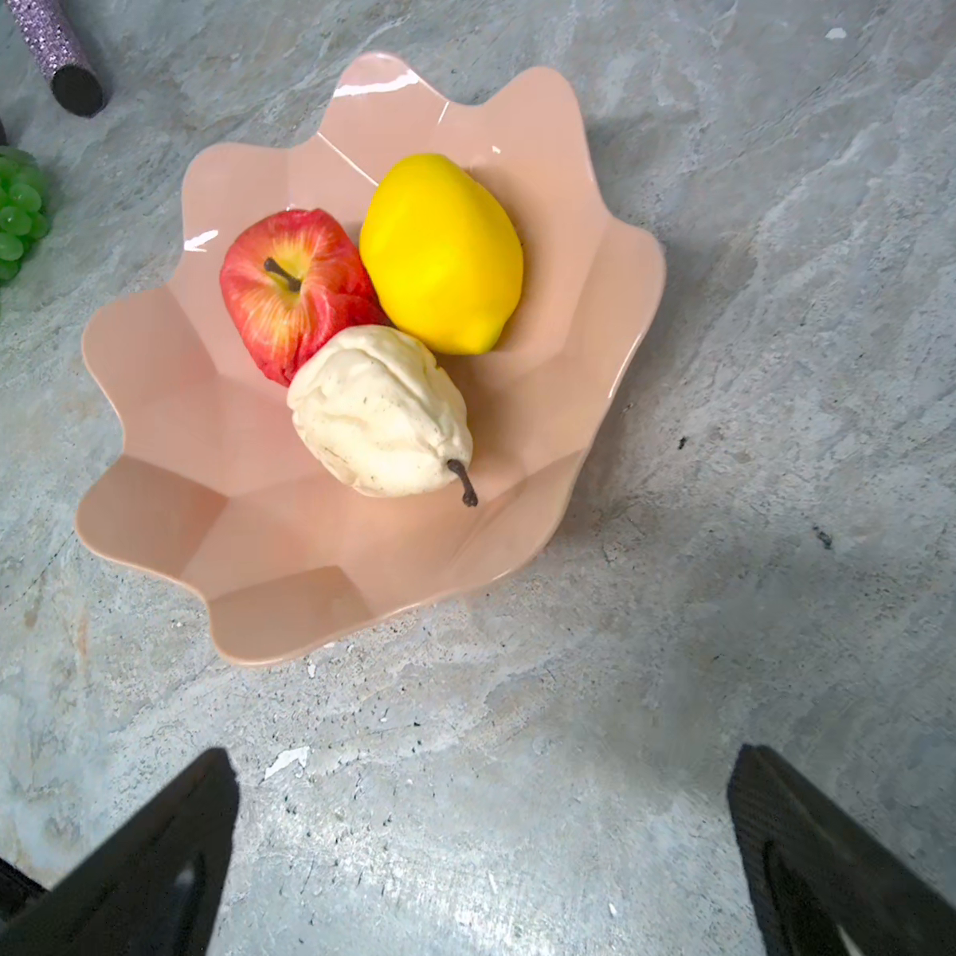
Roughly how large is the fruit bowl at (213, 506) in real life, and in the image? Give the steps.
Actual size ≈ 23.4 cm
Edge pixels: (207, 605), (550, 70)
Apparent size = √((550 - 207)² + (605 - 70)²) = 636 px
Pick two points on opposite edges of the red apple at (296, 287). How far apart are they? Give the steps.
Actual size ≈ 5.9 cm
Edge pixels: (235, 327), (357, 249)
Apparent size = √((357 - 235)² + (327 - 249)²) = 145 px
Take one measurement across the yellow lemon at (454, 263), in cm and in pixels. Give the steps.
Actual size ≈ 7.0 cm
Edge pixels: (370, 208), (516, 304)
Apparent size = √((516 - 370)² + (304 - 208)²) = 175 px
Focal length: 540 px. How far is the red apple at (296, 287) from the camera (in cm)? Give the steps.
Distance = focal length × actual size / apparent size = 540 × 5.9 / 145 = 22.0 cm
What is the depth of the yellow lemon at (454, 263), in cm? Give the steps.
Distance = focal length × actual size / apparent size = 540 × 7.0 / 175 = 21.6 cm
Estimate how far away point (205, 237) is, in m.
0.273
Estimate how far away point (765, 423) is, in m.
0.215
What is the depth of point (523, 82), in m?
0.220
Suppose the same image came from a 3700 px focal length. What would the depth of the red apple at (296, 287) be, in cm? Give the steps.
Distance = focal length × actual size / apparent size = 3700 × 5.9 / 145 = 150.6 cm
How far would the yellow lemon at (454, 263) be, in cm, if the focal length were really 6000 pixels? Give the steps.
Distance = focal length × actual size / apparent size = 6000 × 7.0 / 175 = 240.0 cm
